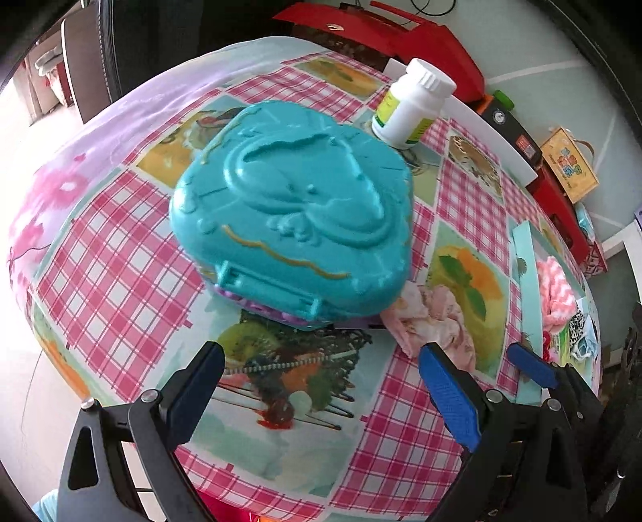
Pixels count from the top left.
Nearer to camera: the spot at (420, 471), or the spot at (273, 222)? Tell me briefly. Closer: the spot at (273, 222)
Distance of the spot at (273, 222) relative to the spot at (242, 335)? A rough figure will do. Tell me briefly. Around 9 centimetres.
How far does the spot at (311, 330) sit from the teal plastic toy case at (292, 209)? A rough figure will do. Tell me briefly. Roughly 9 centimetres.
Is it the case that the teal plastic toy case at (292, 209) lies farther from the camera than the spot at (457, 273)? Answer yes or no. No.
